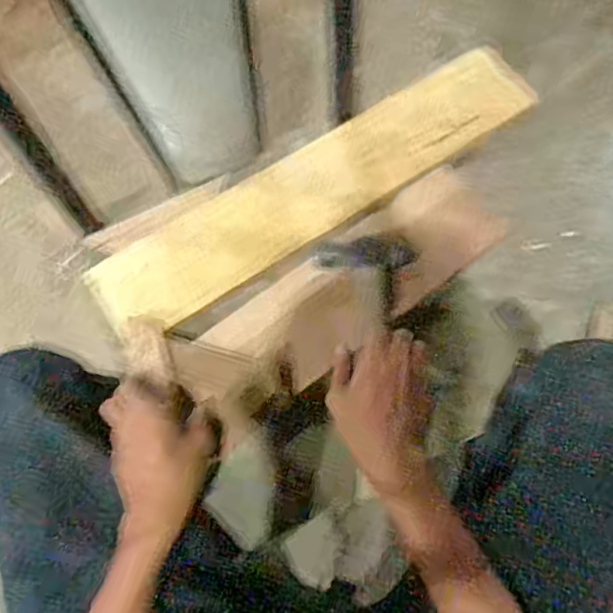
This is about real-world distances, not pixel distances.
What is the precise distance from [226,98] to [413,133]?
0.22 m

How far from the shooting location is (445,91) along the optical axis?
2.184ft

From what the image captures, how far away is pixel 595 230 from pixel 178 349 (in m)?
0.93

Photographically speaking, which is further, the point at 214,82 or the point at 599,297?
the point at 599,297

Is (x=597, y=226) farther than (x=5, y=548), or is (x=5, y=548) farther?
(x=597, y=226)

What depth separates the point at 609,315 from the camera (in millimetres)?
1015

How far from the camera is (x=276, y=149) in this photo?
64.9 cm

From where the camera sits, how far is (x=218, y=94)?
23.12 inches

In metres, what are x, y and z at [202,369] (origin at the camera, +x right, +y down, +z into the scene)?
(-0.102, 0.062, 0.539)

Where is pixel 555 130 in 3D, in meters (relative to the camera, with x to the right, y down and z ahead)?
(0.542, -0.382, 1.190)

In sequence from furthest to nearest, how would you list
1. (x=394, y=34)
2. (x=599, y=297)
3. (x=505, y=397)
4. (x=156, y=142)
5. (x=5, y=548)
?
(x=394, y=34) → (x=599, y=297) → (x=156, y=142) → (x=505, y=397) → (x=5, y=548)

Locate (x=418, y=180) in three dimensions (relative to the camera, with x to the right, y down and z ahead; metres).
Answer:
(0.127, -0.142, 0.619)

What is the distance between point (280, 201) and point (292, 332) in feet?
0.54

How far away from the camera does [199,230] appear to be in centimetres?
62.2

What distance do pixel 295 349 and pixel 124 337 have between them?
174 mm

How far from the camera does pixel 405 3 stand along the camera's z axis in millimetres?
1320

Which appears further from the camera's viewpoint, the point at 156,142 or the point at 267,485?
the point at 156,142

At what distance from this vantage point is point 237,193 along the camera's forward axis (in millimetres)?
639

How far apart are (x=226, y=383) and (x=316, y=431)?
3.86 inches

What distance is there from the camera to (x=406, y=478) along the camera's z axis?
1.642 feet

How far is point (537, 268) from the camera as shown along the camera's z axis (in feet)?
3.51

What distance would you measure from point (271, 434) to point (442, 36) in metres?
1.15

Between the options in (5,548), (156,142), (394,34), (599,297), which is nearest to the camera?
(5,548)
